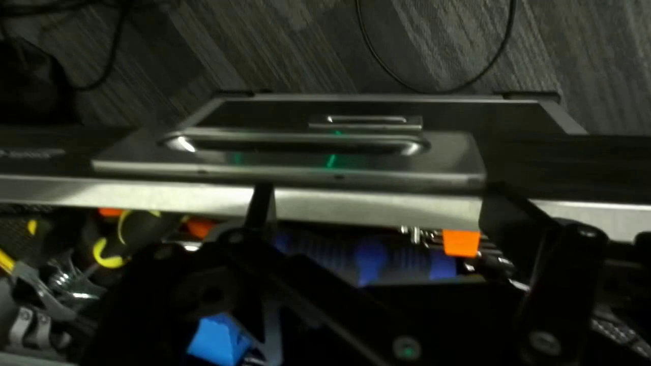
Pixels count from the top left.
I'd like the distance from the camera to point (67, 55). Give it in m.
1.229
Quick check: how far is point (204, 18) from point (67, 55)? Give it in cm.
52.6
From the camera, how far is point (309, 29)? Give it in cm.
102.9
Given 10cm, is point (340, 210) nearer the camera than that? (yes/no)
No.
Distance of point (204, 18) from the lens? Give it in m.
1.075
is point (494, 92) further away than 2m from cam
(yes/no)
No.
